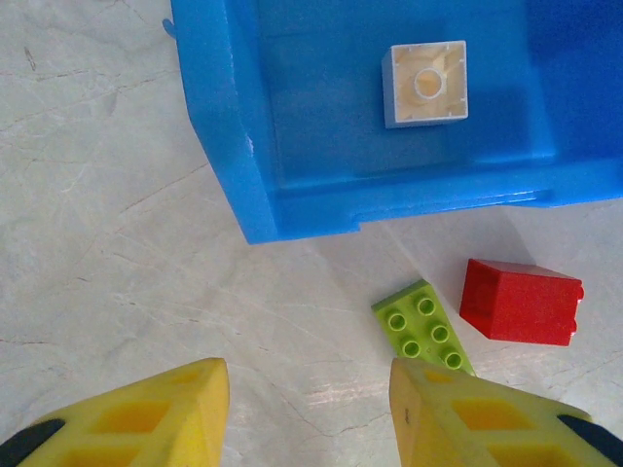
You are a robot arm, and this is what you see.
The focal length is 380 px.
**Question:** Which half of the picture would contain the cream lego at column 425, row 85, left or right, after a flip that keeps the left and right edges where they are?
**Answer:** right

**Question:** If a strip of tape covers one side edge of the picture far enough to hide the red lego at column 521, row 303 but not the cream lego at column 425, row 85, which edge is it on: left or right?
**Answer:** right

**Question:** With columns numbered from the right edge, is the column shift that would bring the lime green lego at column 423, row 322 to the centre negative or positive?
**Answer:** positive

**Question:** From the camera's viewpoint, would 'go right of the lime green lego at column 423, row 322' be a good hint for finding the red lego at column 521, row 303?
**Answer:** yes

